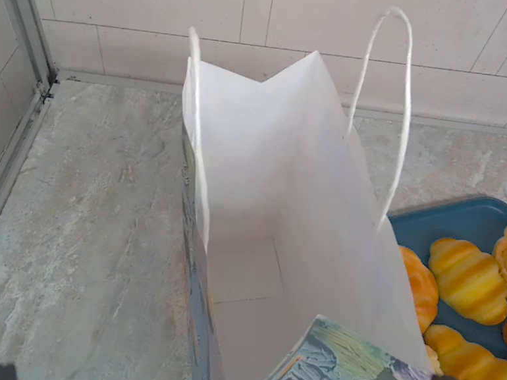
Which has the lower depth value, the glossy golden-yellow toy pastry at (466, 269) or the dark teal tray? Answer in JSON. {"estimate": "glossy golden-yellow toy pastry"}
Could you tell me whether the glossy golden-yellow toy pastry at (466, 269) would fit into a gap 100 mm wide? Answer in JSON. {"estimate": true}
